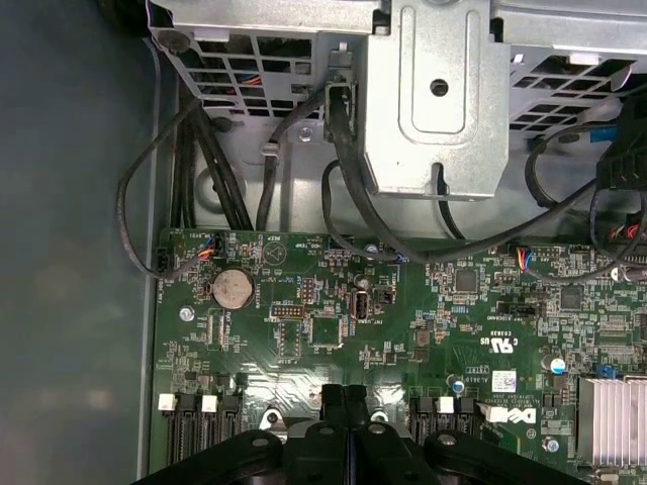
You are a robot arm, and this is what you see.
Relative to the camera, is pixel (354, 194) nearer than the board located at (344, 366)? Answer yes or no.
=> Yes
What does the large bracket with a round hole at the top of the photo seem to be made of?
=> Silver-coloured metal
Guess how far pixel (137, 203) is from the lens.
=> ~0.186 meters
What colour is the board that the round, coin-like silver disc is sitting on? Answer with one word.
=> Green
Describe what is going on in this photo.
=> The photo looks down into an open computer or server, with a large green circuit board covered in small components. Dark cables run across the top of the board near silver metal brackets and vented panels. A black gripper reaches in from the bottom edge.
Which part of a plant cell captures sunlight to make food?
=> The chloroplast
